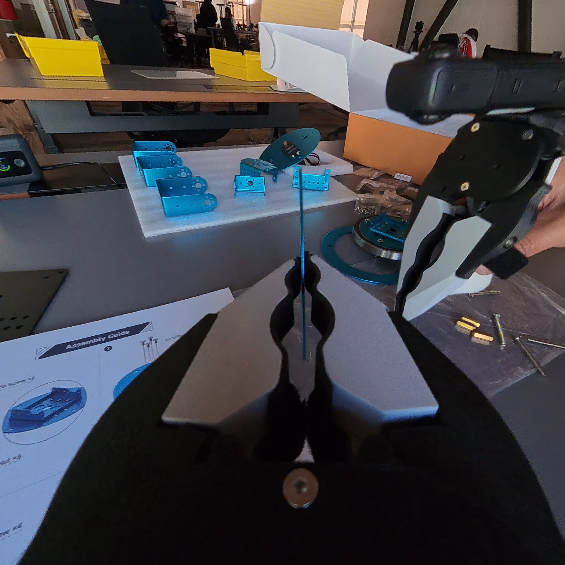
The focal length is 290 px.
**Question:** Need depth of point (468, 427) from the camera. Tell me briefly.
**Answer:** The camera sees point (468, 427) at a depth of 5.9 centimetres.

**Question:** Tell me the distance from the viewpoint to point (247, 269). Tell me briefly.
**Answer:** Point (247, 269) has a depth from the camera of 30.5 centimetres.

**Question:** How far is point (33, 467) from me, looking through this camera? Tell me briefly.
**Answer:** Point (33, 467) appears at a camera distance of 16.5 centimetres.

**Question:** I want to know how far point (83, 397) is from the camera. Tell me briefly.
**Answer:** The depth of point (83, 397) is 19.6 centimetres.

